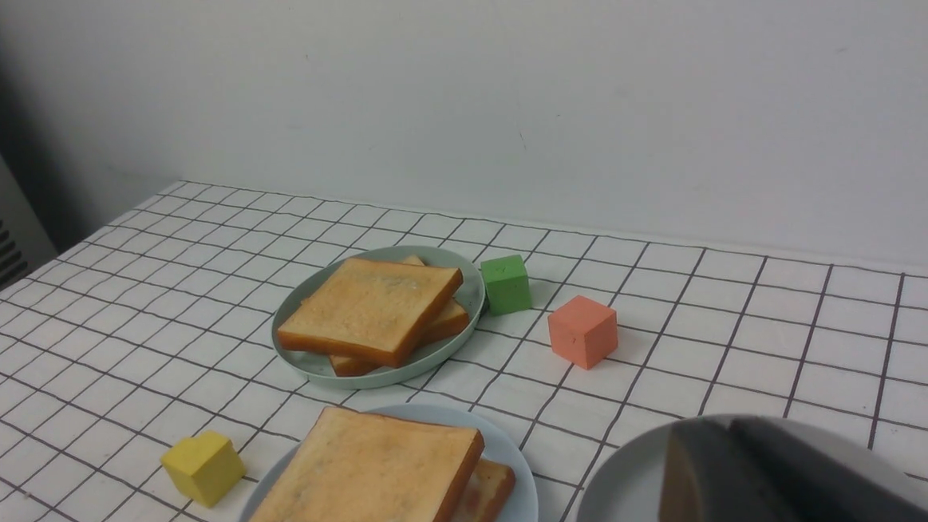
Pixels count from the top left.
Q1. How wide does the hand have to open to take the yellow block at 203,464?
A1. about 0.050 m

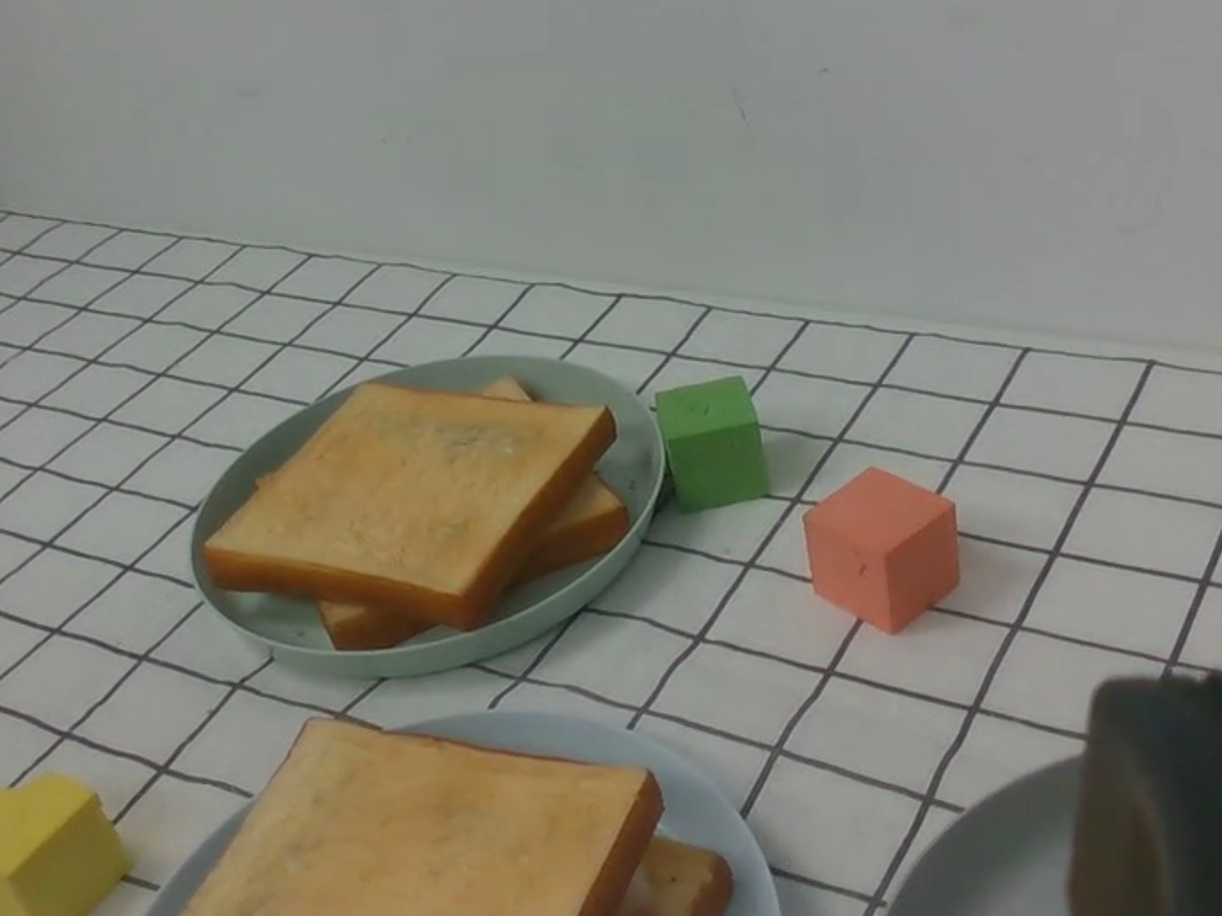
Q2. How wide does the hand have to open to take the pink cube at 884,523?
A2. about 0.053 m

